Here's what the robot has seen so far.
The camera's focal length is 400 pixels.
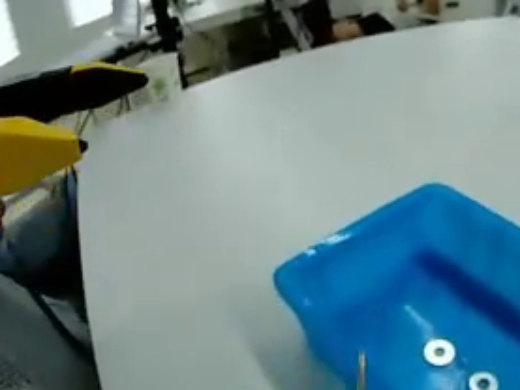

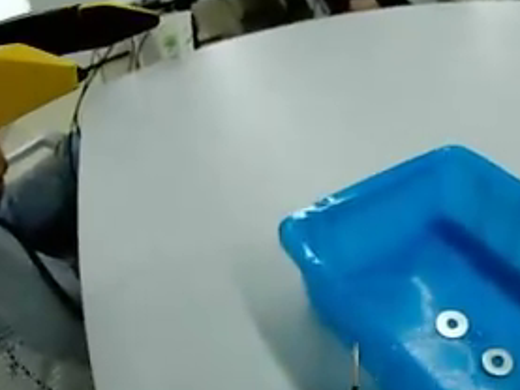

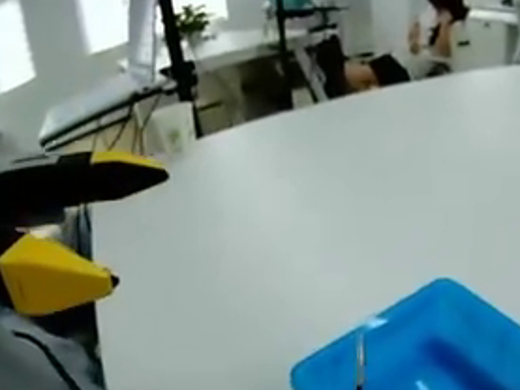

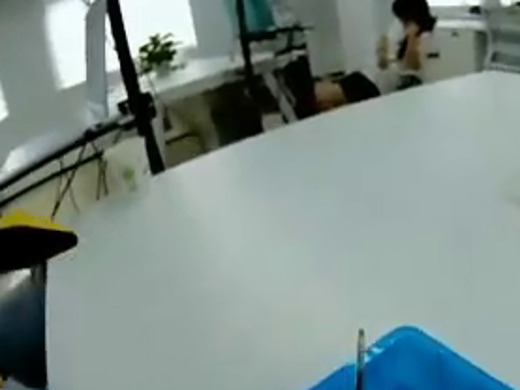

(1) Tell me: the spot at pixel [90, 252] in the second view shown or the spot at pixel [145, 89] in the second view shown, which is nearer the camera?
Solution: spot at pixel [90, 252] in the second view shown
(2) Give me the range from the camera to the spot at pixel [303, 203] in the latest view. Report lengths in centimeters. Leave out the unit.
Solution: 46.3
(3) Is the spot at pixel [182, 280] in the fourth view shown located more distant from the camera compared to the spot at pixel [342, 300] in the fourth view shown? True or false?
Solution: true
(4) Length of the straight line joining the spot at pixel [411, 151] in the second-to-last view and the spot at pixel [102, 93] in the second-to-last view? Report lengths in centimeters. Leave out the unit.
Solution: 68.7
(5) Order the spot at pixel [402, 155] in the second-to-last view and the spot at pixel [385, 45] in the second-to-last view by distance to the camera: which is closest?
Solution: spot at pixel [402, 155] in the second-to-last view
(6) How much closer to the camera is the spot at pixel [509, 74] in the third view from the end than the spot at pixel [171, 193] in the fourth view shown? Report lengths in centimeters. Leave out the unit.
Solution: 18.0
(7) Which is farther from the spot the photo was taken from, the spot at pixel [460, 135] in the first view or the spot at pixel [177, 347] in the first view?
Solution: spot at pixel [460, 135] in the first view
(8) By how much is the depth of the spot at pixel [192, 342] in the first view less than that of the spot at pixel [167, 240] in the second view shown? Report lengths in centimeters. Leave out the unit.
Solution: 3.7
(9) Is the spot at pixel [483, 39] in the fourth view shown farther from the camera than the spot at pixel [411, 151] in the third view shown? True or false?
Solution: true
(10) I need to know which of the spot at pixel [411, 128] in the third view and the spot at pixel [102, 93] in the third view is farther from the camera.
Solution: spot at pixel [102, 93] in the third view
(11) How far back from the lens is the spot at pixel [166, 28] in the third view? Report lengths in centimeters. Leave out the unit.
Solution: 81.7
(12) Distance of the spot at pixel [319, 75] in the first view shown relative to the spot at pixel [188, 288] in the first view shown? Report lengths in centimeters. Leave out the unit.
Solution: 44.6
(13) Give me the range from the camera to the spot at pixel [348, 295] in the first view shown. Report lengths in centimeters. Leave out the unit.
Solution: 22.0
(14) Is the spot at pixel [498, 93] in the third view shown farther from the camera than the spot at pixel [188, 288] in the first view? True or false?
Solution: true
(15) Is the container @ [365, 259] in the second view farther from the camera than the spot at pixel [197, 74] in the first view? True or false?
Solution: false
